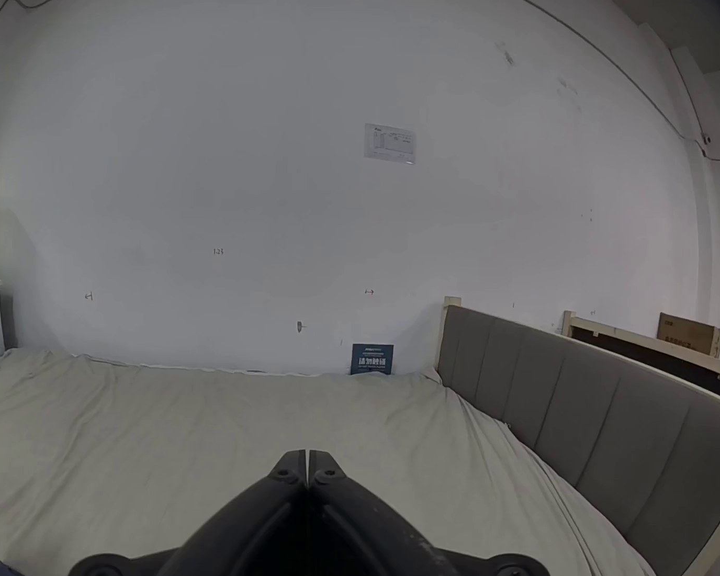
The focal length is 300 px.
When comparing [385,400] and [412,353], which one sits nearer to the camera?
[385,400]

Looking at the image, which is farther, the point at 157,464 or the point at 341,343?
the point at 341,343

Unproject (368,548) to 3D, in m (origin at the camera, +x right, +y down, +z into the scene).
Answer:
(0.004, 0.058, 0.050)

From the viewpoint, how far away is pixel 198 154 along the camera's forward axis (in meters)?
1.02

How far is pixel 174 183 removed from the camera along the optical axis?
100.7cm

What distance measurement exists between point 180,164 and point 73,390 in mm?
945

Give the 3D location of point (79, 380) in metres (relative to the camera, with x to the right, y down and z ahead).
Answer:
(-0.930, 0.284, 0.651)

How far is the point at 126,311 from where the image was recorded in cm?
98.6

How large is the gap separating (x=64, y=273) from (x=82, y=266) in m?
0.13

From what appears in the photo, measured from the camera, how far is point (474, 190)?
1288mm

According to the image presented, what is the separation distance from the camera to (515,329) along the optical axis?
2.489ft

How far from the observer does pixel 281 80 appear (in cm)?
107.0

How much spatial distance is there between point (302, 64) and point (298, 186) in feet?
1.98

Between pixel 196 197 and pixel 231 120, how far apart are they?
36.0 centimetres

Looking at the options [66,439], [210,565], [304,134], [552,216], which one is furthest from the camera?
[552,216]

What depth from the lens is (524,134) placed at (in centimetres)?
134.0

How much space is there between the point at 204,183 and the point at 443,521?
1293 millimetres

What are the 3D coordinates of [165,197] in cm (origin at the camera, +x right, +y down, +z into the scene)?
(-77.0, -39.6, 100.1)

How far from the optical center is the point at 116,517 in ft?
0.84

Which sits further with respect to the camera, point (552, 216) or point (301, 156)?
point (552, 216)

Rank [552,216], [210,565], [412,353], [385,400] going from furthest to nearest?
[552,216] → [412,353] → [385,400] → [210,565]

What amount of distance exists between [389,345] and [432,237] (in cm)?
49.6

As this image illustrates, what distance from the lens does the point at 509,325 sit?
31.22 inches
